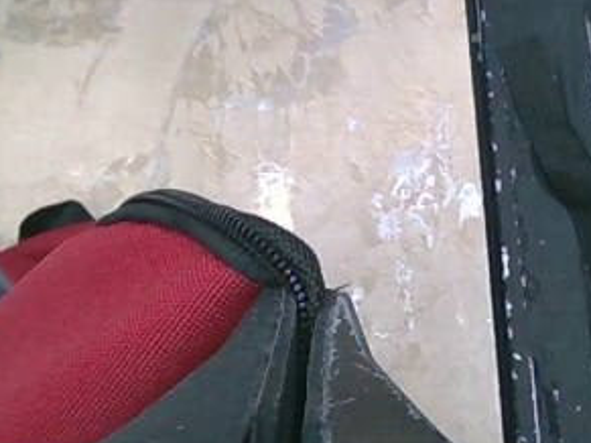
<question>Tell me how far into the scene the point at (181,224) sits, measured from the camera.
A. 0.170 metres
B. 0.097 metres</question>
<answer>A. 0.170 metres</answer>
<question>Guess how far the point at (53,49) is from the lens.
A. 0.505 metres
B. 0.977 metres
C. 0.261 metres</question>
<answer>A. 0.505 metres</answer>
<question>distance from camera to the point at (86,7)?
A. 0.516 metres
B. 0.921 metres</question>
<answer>A. 0.516 metres</answer>
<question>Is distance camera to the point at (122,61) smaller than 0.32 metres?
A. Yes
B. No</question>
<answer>B. No</answer>
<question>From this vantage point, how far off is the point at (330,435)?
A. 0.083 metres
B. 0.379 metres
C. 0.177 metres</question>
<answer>A. 0.083 metres</answer>
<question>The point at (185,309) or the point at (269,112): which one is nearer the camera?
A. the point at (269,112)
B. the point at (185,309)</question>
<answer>B. the point at (185,309)</answer>
